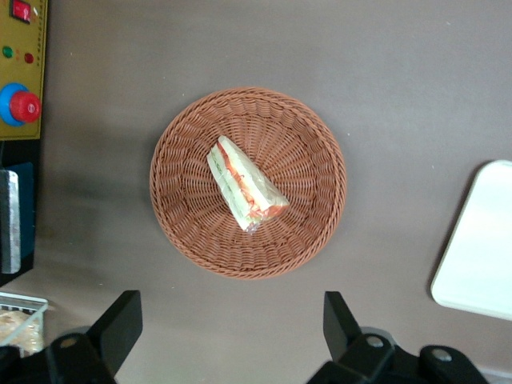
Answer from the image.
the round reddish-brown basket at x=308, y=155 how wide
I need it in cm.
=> 29.3cm
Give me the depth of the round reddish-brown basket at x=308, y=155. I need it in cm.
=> 49.2cm
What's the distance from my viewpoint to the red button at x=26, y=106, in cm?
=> 42.7cm
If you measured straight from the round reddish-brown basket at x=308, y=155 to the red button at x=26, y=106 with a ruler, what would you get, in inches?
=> 16.2in
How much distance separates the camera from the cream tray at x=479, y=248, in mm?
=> 529mm
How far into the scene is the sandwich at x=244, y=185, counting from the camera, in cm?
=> 41.5cm
